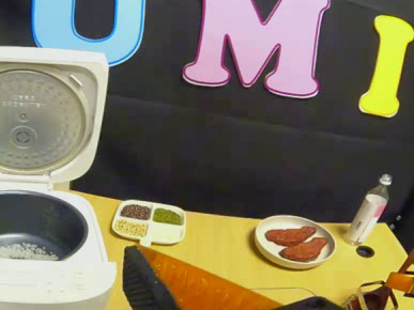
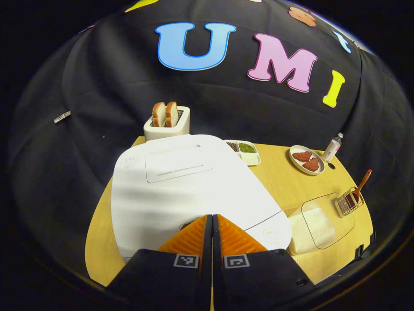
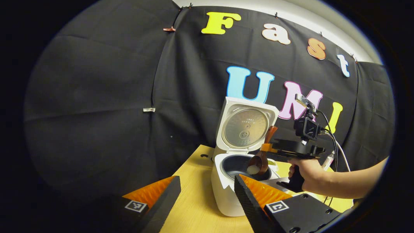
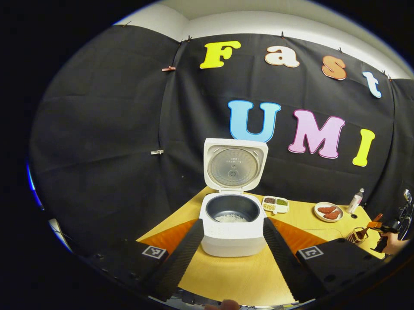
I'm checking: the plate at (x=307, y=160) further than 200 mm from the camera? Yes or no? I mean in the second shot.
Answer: yes
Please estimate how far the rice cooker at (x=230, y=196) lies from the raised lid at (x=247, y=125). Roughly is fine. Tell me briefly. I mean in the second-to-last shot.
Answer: About 308 mm apart.
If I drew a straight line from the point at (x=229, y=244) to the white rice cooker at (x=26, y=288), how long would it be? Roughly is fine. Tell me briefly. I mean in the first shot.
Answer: My estimate is 517 mm.
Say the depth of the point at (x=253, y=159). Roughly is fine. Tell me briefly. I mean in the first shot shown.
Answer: Its depth is about 871 mm.
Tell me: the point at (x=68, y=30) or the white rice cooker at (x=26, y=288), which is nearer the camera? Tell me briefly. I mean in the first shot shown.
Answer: the white rice cooker at (x=26, y=288)
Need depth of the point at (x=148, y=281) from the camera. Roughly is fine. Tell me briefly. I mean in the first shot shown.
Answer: 126 mm.
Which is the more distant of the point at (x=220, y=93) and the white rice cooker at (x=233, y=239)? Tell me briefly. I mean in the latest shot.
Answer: The point at (x=220, y=93) is the more distant one.
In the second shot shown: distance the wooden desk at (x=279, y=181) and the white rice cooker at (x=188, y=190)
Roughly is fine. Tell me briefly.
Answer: Roughly 398 mm in a straight line.
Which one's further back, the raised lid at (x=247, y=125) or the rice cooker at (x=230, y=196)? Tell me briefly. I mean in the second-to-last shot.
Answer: The raised lid, I'd say.
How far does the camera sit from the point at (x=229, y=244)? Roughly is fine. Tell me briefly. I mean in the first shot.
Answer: Roughly 747 mm from the viewpoint.
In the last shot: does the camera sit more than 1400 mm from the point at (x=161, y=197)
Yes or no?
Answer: no
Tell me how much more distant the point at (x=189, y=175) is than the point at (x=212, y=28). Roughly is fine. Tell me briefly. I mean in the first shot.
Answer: About 133 mm.
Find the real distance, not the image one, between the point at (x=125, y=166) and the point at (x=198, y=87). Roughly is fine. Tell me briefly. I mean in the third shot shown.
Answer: Looks like 821 mm.
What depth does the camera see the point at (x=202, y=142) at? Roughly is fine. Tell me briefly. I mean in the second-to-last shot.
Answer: Depth: 933 mm.
